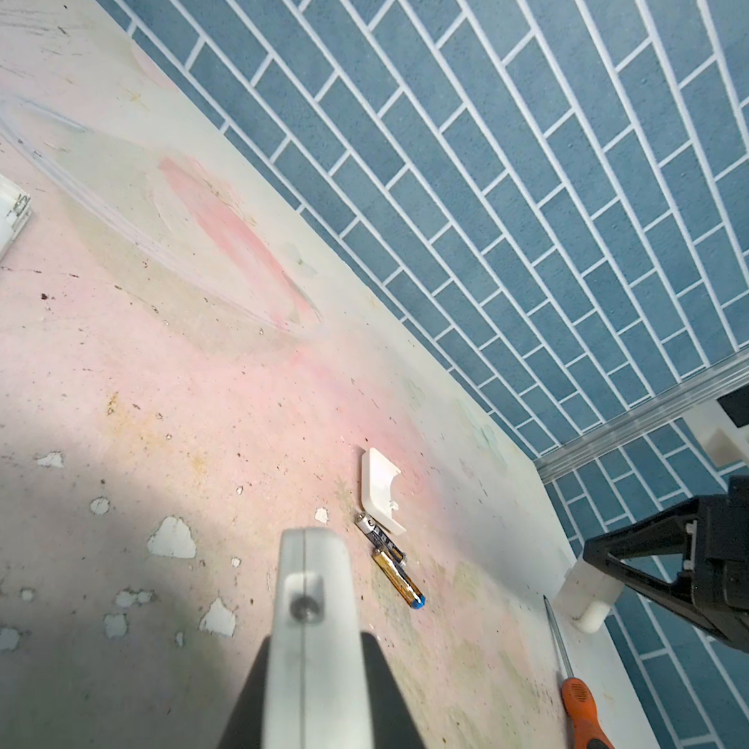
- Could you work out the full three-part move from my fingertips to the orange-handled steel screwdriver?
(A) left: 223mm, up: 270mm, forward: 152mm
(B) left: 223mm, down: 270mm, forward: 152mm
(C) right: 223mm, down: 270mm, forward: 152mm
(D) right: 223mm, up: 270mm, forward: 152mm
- (C)
